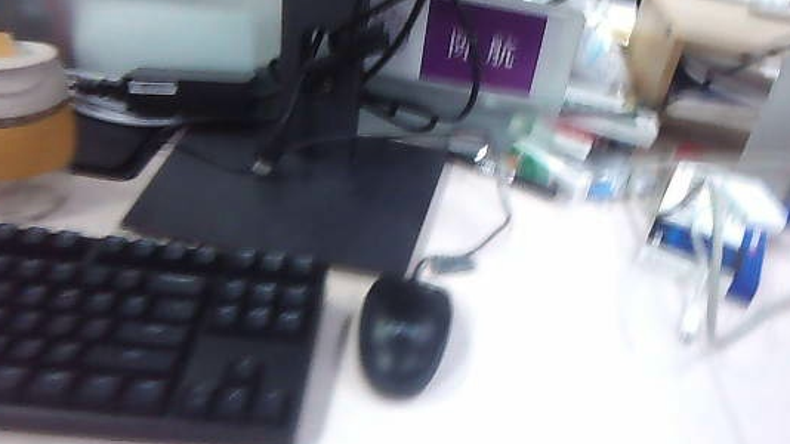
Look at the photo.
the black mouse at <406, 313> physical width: 6 cm
